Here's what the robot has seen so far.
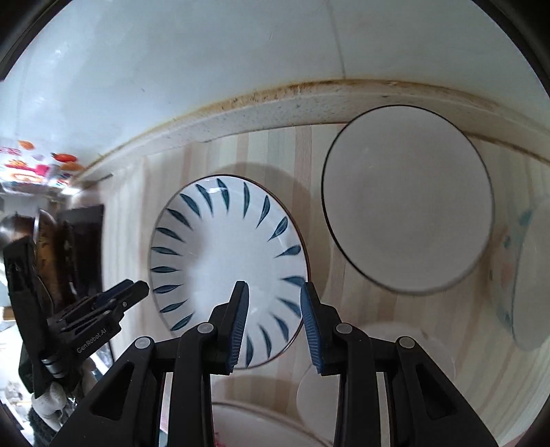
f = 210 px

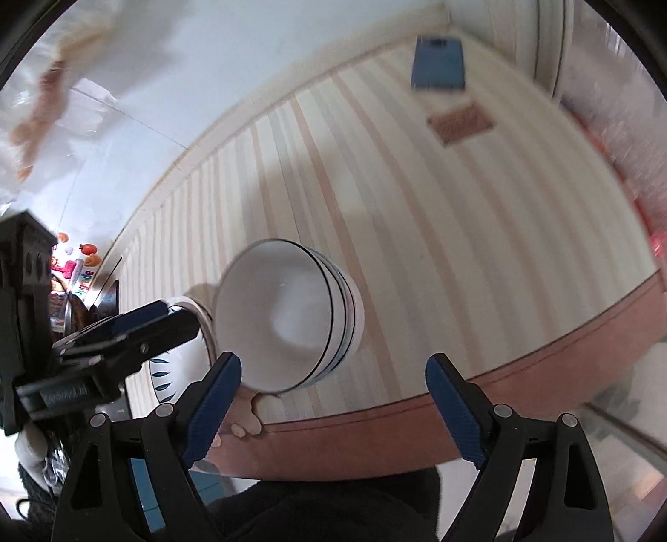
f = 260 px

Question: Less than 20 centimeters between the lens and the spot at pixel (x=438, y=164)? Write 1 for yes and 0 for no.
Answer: 0

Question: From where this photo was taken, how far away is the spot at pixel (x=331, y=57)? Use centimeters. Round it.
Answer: 34 centimeters

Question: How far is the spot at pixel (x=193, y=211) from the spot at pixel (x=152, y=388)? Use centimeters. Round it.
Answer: 36 centimeters

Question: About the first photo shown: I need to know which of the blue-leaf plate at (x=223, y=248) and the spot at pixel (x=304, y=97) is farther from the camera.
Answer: The blue-leaf plate at (x=223, y=248)

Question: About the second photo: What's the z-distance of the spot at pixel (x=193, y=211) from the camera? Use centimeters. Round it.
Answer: 43 centimeters

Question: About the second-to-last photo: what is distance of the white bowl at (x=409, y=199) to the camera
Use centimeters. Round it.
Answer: 15 centimeters

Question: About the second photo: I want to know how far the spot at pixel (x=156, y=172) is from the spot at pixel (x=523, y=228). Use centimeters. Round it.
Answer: 63 centimeters

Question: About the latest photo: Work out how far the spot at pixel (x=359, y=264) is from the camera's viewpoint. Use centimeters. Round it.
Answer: 27 centimeters

